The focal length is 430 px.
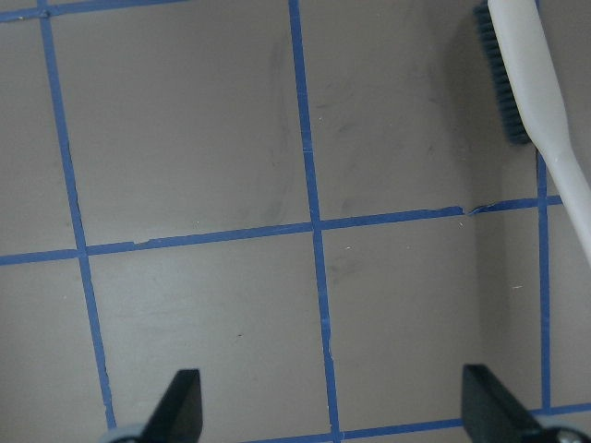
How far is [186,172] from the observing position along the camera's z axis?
43.6 centimetres

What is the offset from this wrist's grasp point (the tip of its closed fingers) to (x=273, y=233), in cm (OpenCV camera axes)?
(-3.9, -4.4, 28.7)

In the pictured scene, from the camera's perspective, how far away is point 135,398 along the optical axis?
0.469 m

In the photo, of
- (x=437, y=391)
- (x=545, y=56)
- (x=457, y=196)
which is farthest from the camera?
(x=437, y=391)

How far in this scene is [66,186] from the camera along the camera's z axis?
435 mm

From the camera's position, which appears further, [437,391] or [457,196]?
[437,391]

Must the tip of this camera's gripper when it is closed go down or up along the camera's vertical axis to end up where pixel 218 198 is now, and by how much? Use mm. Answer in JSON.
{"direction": "up", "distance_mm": 80}

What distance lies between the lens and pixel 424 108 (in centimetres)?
43.1

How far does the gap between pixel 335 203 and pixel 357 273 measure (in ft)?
0.259

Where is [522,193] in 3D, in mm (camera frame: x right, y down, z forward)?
(231, -26, 445)

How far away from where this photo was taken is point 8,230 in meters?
0.440

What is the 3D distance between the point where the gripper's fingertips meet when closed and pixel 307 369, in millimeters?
326

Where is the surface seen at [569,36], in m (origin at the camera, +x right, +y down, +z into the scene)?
(0.267, -0.182, 0.422)

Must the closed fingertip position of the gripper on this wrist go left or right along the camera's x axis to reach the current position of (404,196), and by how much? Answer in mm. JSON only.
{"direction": "right", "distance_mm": 96}

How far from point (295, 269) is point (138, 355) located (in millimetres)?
195

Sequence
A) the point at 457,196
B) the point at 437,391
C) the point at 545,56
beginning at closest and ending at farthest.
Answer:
the point at 545,56 → the point at 457,196 → the point at 437,391

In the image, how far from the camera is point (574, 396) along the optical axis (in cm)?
47.8

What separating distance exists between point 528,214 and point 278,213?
263 mm

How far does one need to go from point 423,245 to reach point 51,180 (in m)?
0.390

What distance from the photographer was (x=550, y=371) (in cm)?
47.3

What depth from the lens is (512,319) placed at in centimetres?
46.4

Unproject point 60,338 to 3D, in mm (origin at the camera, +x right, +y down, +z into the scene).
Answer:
(-259, 129, 458)

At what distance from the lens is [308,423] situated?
0.477 metres

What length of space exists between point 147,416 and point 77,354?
10.3 cm

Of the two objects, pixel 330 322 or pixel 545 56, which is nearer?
pixel 545 56

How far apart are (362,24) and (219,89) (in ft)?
0.508

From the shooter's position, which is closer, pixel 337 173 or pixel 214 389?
pixel 337 173
